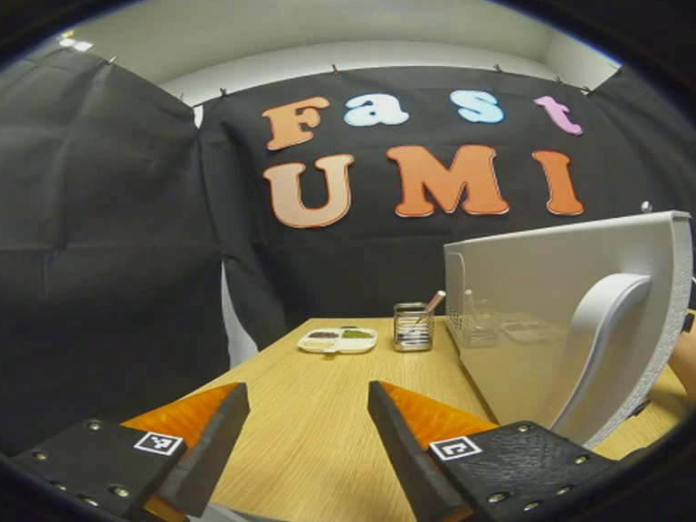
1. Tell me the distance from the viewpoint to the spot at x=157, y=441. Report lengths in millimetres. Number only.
62
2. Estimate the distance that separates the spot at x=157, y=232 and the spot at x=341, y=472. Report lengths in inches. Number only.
36.2
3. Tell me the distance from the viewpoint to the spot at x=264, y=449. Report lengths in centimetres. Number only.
23.9
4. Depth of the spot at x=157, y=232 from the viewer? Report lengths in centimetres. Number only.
79.3
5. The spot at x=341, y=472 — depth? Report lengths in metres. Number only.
0.202
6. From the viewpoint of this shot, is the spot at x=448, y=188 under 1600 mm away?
Yep
